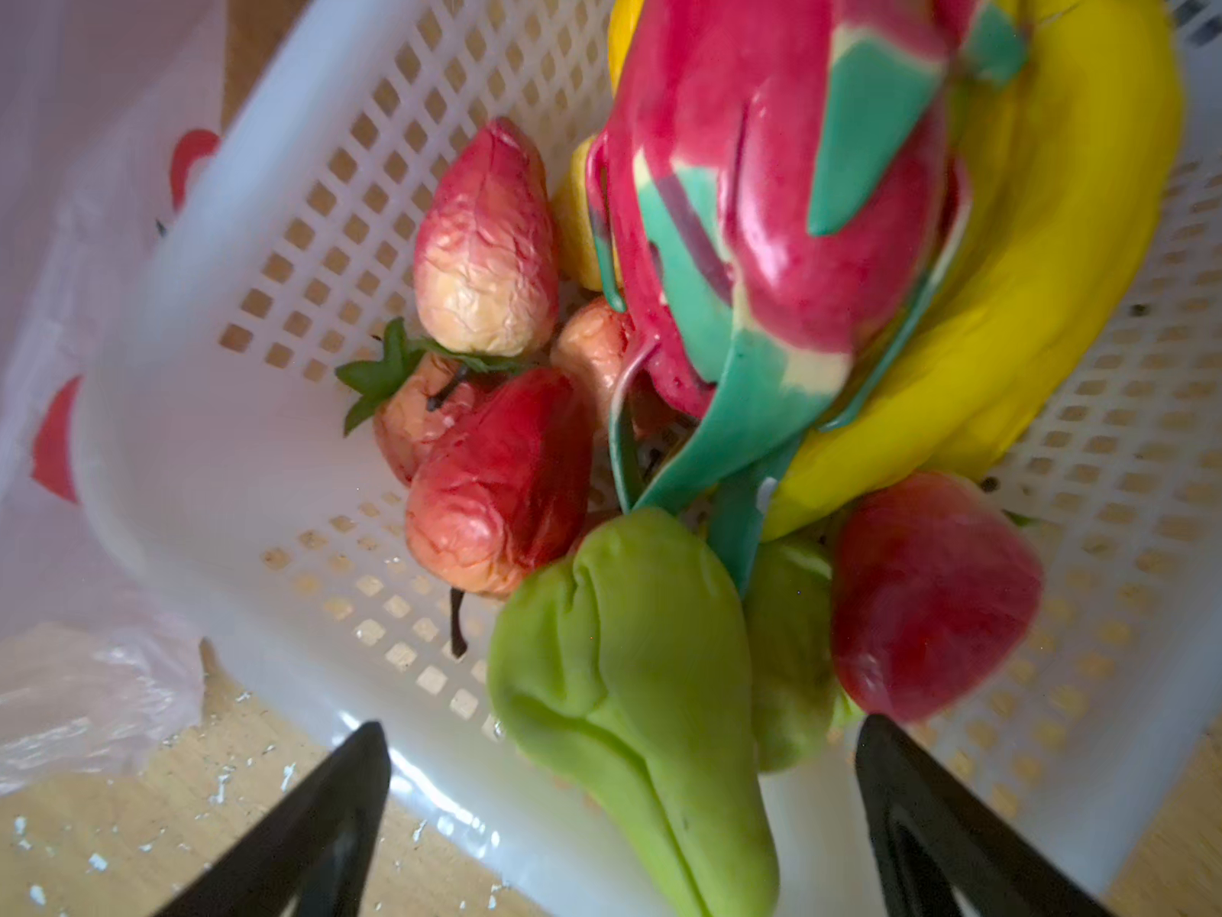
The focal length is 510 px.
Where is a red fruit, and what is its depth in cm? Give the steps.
Location: (939, 575)
Edges: (837, 675), (1001, 512)
Size in pixels = sqrt((1001 - 837)**2 + (675 - 512)**2) = 231 px
Actual size ~ 6.6 cm
Distance = focal length * actual size / size in pixels = 510 * 6.6 / 231 = 14.6 cm
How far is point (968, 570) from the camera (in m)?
0.139
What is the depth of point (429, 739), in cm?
12.3
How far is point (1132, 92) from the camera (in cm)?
13.3
